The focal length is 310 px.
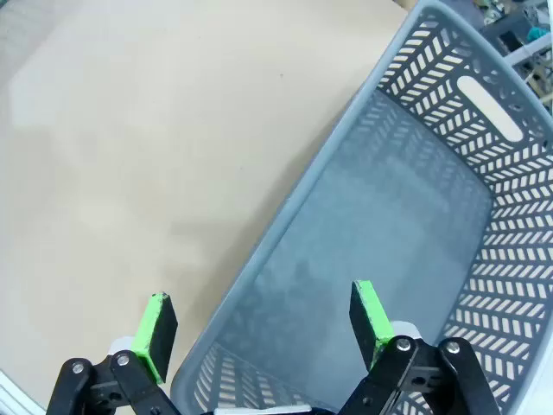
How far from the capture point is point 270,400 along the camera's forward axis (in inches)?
7.67

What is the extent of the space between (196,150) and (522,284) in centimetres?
30.6

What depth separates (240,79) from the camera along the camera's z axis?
26.4 cm

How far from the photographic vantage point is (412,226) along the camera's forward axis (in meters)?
0.28

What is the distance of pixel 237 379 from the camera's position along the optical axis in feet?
0.64

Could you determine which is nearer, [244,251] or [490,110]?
[244,251]

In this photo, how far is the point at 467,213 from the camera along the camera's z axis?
0.955ft

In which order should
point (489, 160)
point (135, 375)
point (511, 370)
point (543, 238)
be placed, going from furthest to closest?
point (489, 160)
point (543, 238)
point (511, 370)
point (135, 375)

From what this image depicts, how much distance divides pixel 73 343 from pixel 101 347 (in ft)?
0.09

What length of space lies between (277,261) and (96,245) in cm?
15.0

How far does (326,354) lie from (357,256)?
0.09 m

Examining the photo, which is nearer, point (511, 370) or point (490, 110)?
point (511, 370)

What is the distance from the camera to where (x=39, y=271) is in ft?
0.70

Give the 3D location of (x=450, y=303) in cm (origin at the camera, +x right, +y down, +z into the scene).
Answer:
(17.7, 8.9, 27.7)

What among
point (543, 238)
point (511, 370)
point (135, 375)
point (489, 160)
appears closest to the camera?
point (135, 375)

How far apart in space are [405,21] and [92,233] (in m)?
0.28

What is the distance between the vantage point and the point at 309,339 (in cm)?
24.8

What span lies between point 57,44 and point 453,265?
468 mm

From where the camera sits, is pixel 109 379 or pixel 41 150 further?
pixel 41 150

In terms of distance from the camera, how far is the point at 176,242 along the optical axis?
24.0 centimetres

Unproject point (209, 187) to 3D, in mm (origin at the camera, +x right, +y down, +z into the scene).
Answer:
(-54, -23, 249)

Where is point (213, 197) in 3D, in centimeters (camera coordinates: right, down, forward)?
(-5.0, -1.4, 24.9)

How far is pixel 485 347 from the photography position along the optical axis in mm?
211
